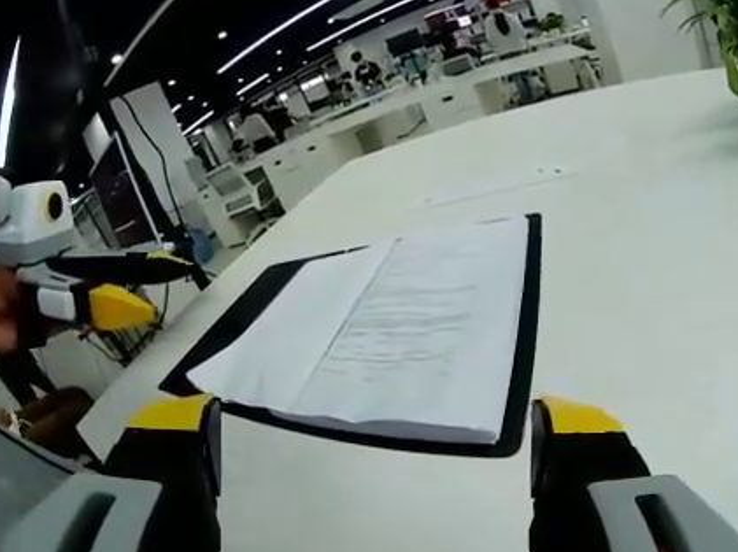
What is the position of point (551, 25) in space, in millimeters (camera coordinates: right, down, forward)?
(2737, -3646, 4071)

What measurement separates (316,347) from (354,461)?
0.506 feet

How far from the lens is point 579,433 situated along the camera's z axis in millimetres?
69

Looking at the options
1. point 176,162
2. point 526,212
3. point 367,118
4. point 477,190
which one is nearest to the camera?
point 526,212

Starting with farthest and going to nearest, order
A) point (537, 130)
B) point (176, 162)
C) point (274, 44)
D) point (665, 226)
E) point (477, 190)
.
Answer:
point (274, 44)
point (176, 162)
point (537, 130)
point (477, 190)
point (665, 226)

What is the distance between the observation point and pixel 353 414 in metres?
0.282

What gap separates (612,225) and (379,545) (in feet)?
1.228

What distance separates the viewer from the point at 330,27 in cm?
522.7

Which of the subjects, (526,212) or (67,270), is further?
(526,212)

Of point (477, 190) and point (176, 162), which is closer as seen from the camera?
point (477, 190)

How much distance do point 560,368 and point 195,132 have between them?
603.1 cm

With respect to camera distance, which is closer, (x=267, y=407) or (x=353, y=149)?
(x=267, y=407)

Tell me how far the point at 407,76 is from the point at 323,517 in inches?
231.84

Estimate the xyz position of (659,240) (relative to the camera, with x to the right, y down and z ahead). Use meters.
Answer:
(0.287, -0.028, 0.282)

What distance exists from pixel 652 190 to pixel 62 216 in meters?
0.624

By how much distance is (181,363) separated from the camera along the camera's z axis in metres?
0.508

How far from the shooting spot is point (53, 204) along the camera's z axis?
216 mm

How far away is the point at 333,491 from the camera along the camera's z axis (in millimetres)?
236

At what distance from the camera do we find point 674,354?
0.627 ft

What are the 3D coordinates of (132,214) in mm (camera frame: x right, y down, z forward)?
(-487, -117, 643)

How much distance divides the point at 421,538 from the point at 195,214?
451.7 cm

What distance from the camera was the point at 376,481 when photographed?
23.2 centimetres

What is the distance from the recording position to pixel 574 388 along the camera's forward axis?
0.726ft
